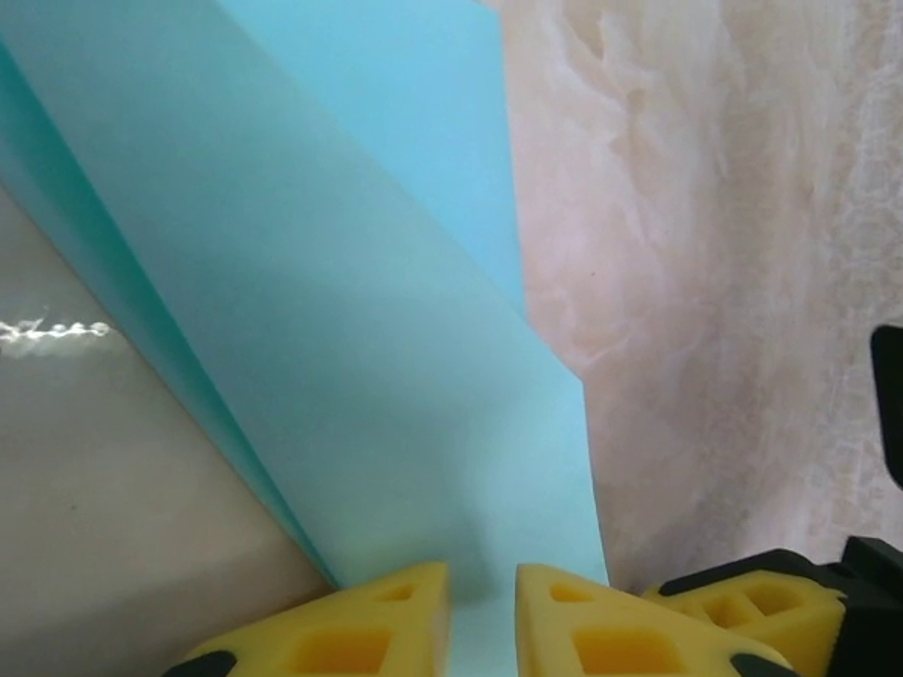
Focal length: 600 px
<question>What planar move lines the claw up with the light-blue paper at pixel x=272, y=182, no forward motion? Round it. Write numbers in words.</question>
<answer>left two centimetres and up six centimetres</answer>
